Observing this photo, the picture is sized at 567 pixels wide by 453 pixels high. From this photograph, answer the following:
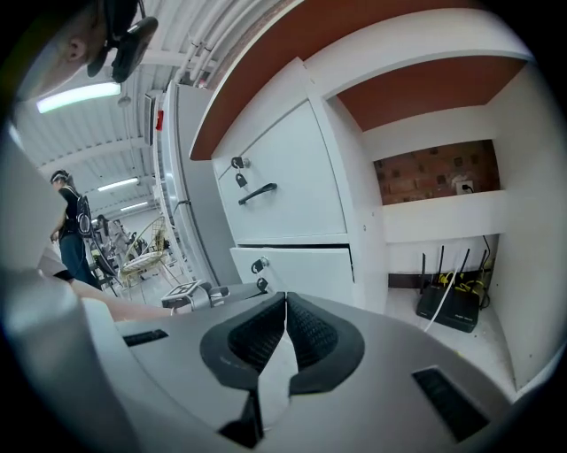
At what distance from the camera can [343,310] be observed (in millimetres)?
75

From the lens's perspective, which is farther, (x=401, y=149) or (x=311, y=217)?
(x=401, y=149)

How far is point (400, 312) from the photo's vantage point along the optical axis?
0.388 metres

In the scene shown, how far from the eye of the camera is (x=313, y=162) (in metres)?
0.160

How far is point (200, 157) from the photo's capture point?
32.0 centimetres

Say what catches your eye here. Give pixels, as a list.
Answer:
- black router [452, 306]

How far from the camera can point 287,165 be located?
18.6 cm

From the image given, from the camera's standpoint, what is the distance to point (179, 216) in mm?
572

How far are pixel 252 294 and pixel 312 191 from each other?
8.37 inches

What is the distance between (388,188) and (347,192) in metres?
0.532

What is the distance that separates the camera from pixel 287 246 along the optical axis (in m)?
0.242

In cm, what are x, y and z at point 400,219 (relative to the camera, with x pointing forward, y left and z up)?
(41.7, -42.2, 2.0)

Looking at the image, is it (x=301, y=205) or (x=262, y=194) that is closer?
(x=301, y=205)

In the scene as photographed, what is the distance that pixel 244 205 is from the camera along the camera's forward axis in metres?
0.284

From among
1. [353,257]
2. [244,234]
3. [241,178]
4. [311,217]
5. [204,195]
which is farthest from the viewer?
[204,195]

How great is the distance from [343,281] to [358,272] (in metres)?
0.025

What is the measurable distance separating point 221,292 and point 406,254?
26.23 inches

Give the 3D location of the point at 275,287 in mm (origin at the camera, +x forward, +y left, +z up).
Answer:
(264, 23, -130)
